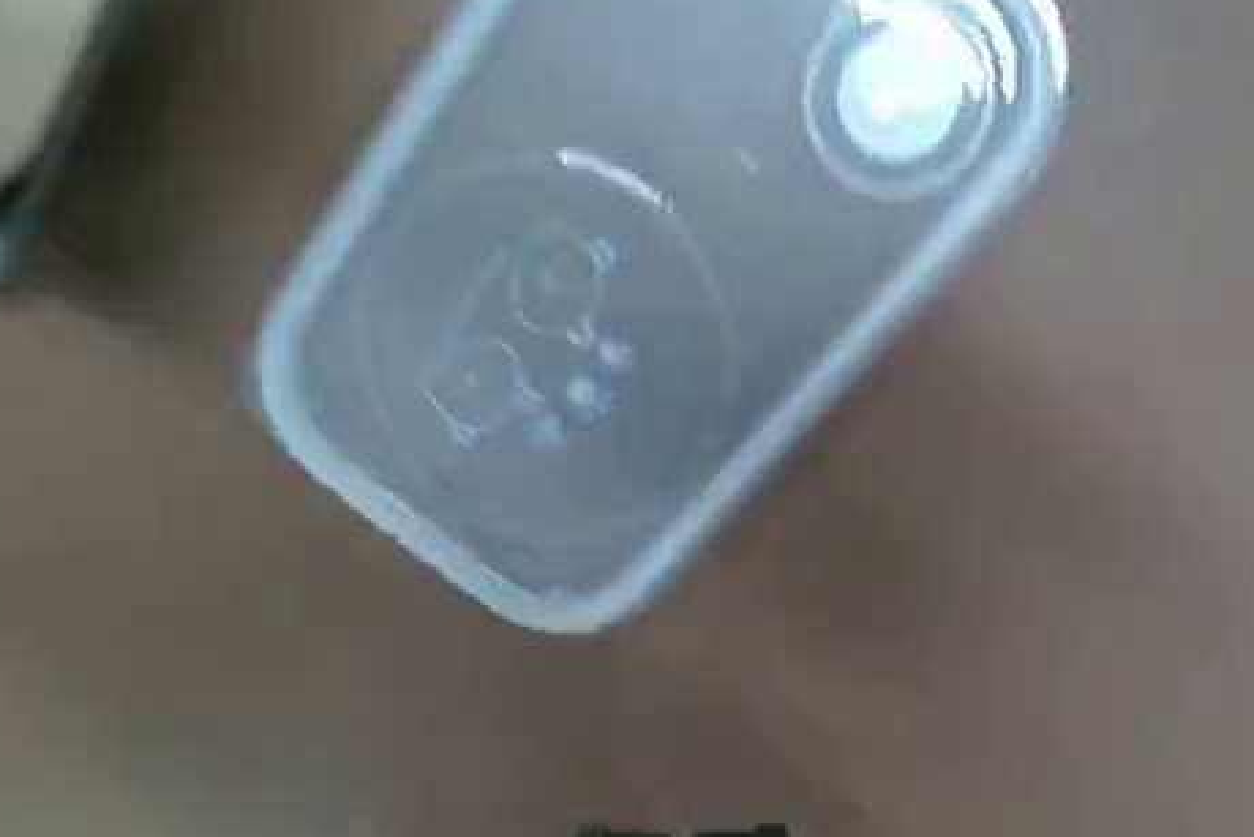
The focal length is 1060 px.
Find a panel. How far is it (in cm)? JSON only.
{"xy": [661, 265], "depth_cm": 24.1}
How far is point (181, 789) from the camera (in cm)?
31.1
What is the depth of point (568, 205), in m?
0.238
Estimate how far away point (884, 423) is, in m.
0.251
